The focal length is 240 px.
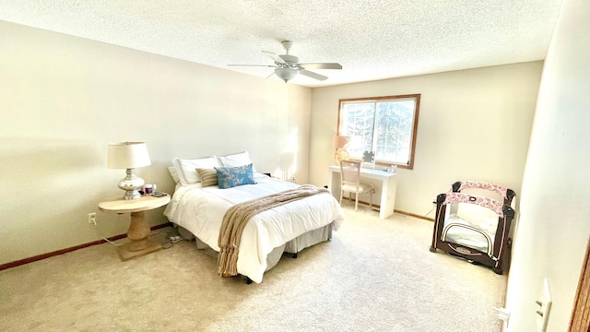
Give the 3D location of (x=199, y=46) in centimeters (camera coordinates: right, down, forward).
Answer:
(-111, -139, 285)

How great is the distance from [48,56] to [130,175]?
1.43m

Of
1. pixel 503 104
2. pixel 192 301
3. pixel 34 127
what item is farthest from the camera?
pixel 503 104

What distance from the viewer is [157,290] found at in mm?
2197

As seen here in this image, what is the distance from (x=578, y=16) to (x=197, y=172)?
11.6 feet

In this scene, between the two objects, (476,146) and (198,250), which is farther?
(476,146)

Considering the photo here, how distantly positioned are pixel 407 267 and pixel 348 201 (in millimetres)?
2332

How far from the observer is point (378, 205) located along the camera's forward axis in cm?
469

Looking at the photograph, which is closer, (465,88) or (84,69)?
(84,69)

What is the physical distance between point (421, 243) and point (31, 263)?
177 inches

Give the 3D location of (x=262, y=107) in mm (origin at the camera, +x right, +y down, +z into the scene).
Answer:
(-621, -1110, 4637)

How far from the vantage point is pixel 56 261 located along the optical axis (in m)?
2.61

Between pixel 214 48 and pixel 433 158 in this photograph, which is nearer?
pixel 214 48

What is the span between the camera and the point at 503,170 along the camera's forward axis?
3.33 m

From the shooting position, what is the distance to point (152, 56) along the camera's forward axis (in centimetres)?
321

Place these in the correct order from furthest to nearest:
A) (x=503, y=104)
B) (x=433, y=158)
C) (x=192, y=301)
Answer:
1. (x=433, y=158)
2. (x=503, y=104)
3. (x=192, y=301)

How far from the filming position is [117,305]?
2010mm

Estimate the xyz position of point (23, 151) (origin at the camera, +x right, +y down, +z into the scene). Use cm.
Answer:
(-274, -14, 246)

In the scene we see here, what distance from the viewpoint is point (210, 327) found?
1822 millimetres

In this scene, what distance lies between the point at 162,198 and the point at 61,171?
3.56ft

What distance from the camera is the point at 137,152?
8.80ft

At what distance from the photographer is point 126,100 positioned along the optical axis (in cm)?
306

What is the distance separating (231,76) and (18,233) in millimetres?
3234
